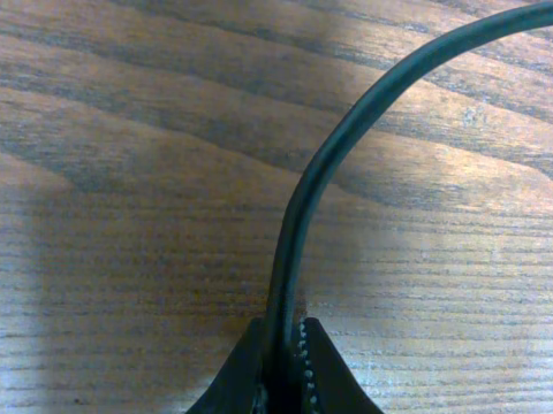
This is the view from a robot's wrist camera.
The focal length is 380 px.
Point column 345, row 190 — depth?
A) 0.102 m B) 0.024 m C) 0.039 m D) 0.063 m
A
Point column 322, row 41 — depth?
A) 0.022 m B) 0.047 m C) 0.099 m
C
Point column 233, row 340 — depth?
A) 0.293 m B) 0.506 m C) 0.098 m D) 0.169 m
C
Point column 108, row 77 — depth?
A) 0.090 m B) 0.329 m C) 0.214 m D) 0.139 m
A
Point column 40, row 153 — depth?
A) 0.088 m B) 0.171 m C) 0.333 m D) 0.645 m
A
